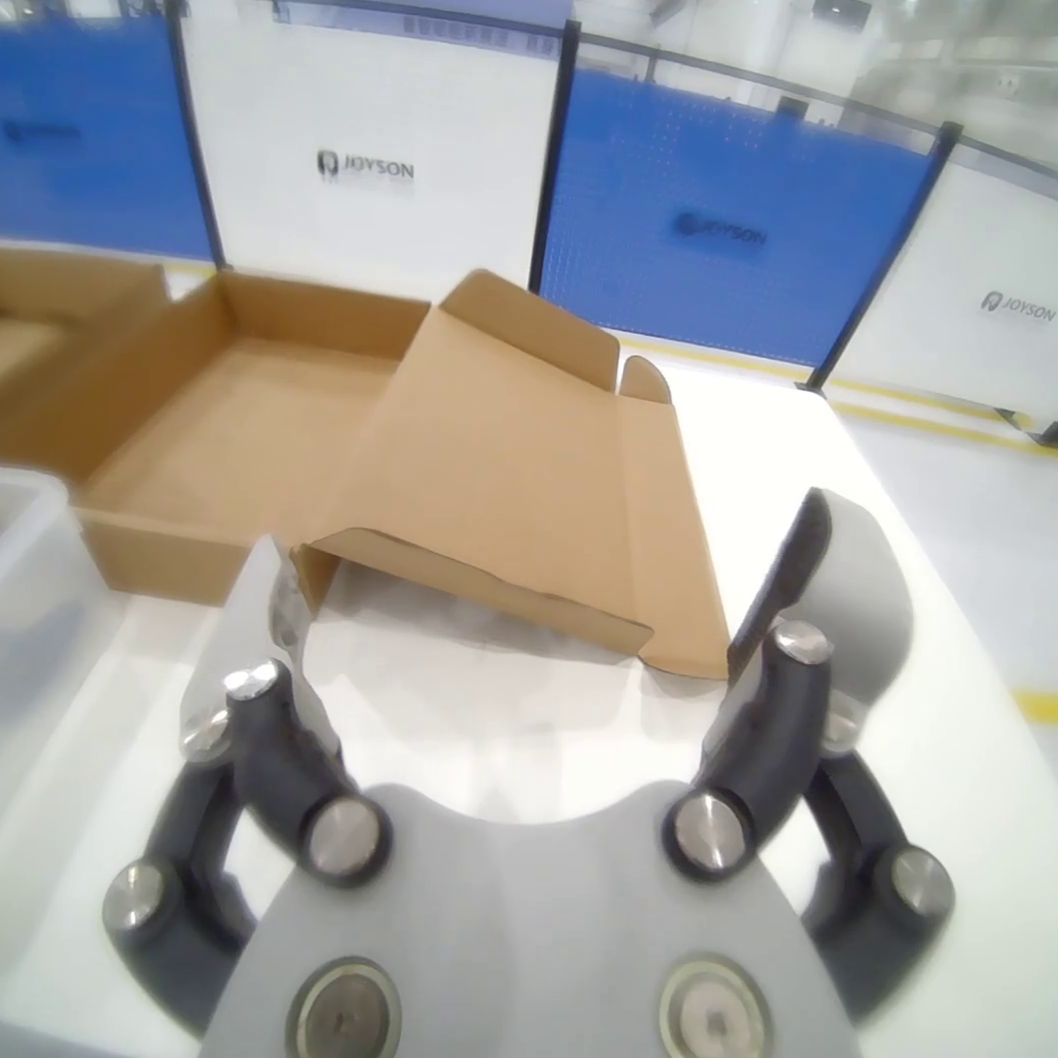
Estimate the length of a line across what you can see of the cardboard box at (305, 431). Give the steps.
Actual span ≈ 48.8 cm
Opposite edges: (44, 392), (692, 489)
Span in the image = √((692 - 44)² + (489 - 392)²) = 655 px
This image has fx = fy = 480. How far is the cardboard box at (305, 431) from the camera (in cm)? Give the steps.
Depth = focal length · actual span / span in the image = 480 · 48.8 / 655 = 35.8 cm
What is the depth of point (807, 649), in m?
0.080
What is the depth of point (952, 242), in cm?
203.1
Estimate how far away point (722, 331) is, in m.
2.370
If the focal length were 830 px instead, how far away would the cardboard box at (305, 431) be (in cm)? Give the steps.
Depth = focal length · actual span / span in the image = 830 · 48.8 / 655 = 61.8 cm
